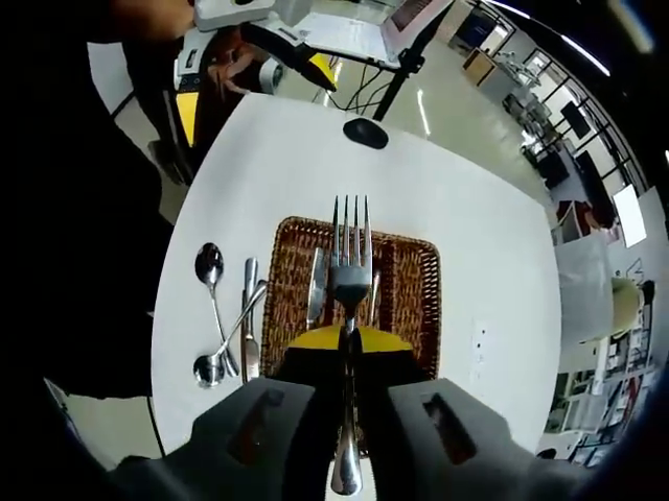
For this image, determine the depth of the surface at (305, 106).
1. 23 centimetres
2. 173 centimetres
3. 88 centimetres
4. 45 centimetres
=> 4
Which one is more in the foreground, the surface at (442, 121) or the surface at (323, 148)?
1. the surface at (323, 148)
2. the surface at (442, 121)
=> 1
In this image, which is closer: the surface at (366, 187) or the surface at (439, 55)?
1. the surface at (439, 55)
2. the surface at (366, 187)
=> 2
If I'm looking through this camera, how far away is the surface at (455, 156)?
1. 110 centimetres
2. 54 centimetres
=> 2
Estimate depth: the surface at (411, 48).
1. 42 centimetres
2. 73 centimetres
3. 125 centimetres
4. 25 centimetres
=> 1
